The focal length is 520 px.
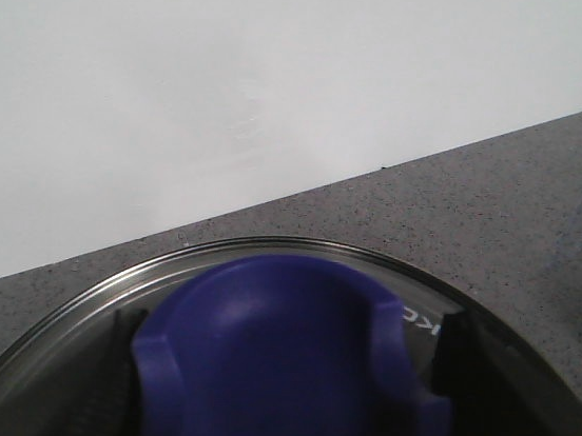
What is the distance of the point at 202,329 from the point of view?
0.360 ft

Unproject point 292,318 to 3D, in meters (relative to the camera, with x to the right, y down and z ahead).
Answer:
(0.000, 0.022, 0.115)

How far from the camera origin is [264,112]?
38.3 cm

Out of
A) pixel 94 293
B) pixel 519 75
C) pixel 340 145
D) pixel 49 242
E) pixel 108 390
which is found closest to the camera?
pixel 108 390

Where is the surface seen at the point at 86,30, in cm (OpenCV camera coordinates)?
(-11.5, -10.6, 29.3)

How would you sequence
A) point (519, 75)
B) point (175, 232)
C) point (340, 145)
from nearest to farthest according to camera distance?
point (175, 232) → point (340, 145) → point (519, 75)

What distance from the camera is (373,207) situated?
1.441 ft

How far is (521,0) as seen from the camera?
43.9 cm

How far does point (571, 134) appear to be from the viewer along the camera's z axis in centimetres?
54.8

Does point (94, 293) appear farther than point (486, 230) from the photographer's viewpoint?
No

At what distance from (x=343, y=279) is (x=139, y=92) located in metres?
0.257

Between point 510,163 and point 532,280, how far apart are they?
155mm

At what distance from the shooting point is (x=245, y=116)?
37.7cm

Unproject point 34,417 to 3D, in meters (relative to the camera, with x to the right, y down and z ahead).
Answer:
(-0.034, 0.027, 0.072)

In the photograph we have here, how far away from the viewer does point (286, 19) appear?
34.7 centimetres

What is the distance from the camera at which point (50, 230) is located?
0.358 meters

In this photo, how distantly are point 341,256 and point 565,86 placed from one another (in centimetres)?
46.9

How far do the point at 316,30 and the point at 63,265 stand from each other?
24.4 centimetres

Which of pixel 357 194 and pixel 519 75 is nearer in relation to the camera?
pixel 357 194

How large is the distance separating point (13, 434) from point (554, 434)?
70mm

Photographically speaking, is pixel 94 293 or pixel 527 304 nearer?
pixel 94 293

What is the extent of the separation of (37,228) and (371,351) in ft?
1.019

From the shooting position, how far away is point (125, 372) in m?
0.086
